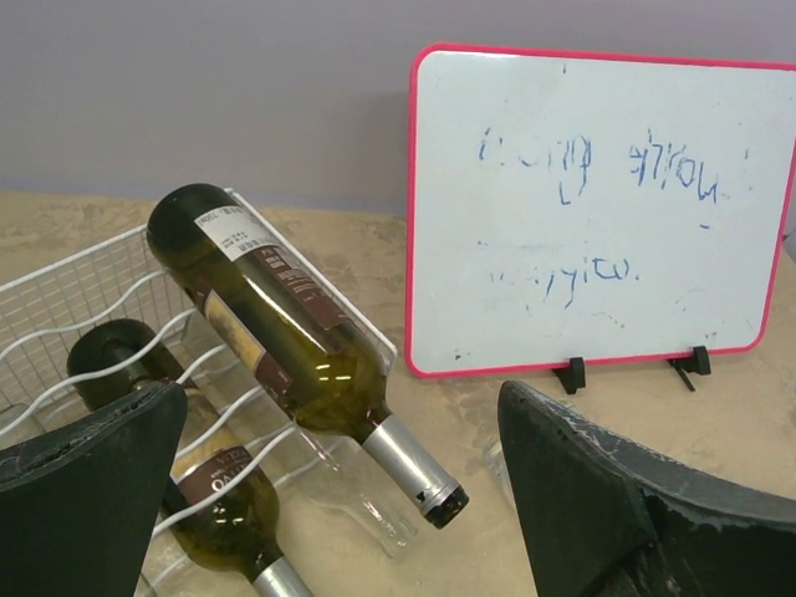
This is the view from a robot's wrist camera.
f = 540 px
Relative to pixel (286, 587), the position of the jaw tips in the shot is higher.
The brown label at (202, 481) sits 255 mm from the gripper's fingertips.
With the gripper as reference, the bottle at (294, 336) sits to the left.
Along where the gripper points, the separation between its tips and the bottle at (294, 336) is 130 mm.
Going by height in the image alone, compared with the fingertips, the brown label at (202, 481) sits lower.
